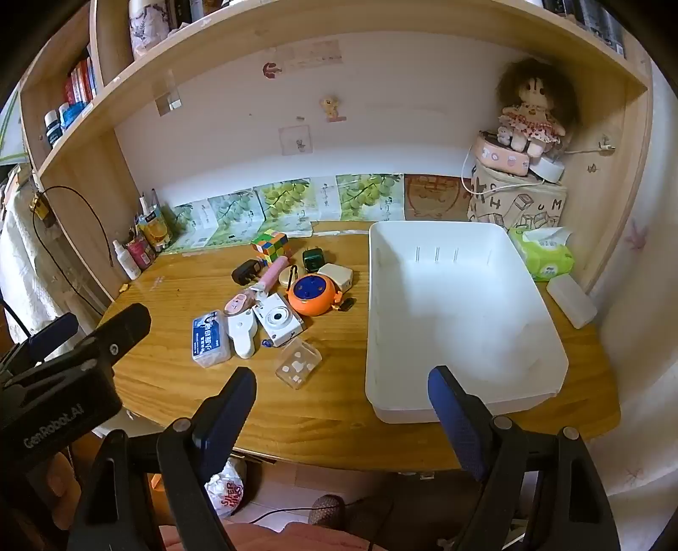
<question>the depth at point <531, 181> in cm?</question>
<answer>35.4 centimeters</answer>
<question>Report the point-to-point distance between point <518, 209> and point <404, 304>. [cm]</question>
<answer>30.6 centimeters</answer>
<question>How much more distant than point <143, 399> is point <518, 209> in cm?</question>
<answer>6.8 centimeters</answer>
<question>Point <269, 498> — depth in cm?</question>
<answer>77.2 centimeters</answer>
